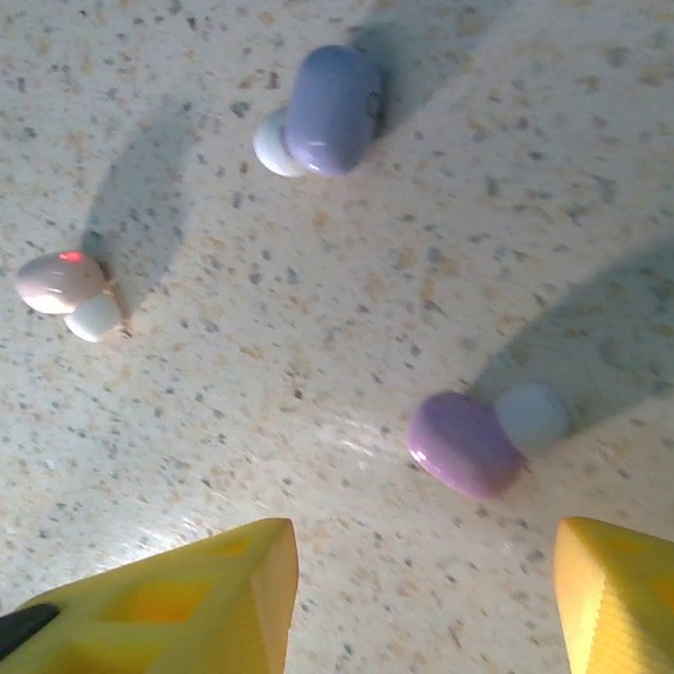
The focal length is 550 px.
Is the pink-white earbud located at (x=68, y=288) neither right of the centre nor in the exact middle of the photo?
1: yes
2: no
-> 1
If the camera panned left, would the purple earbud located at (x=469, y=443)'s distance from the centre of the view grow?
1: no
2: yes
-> 2
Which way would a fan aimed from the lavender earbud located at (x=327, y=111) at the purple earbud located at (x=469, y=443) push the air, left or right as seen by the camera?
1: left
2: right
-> 2
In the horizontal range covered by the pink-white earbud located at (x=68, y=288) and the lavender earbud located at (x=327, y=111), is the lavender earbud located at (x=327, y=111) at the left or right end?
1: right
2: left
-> 1
